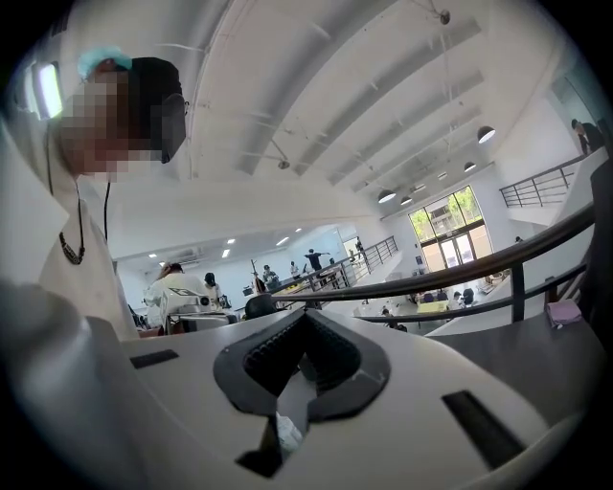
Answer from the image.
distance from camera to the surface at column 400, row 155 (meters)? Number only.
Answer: 3.69
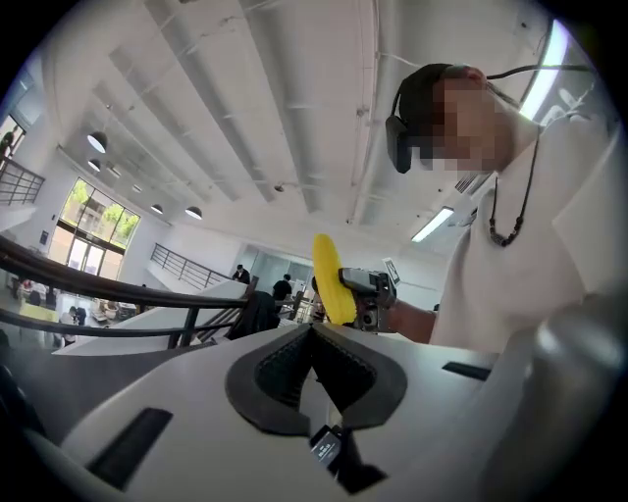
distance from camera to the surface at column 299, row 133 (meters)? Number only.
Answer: 2.27
